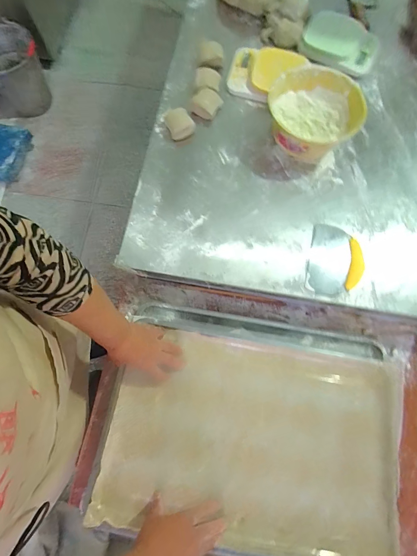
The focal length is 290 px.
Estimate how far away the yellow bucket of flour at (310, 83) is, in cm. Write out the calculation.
Edge pixels: (312, 64), (312, 163)
Physical span ≈ 22.7 cm
Span in the image = 163 - 64 = 99 px
Distance from the camera = focal length × physical span / span in the image = 290 × 22.7 / 99 = 66.5 cm
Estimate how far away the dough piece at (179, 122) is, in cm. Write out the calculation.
Edge pixels: (170, 109), (185, 139)
Physical span ≈ 8.1 cm
Span in the image = √((185 - 170)² + (139 - 109)²) = 34 px
Distance from the camera = focal length × physical span / span in the image = 290 × 8.1 / 34 = 69.1 cm
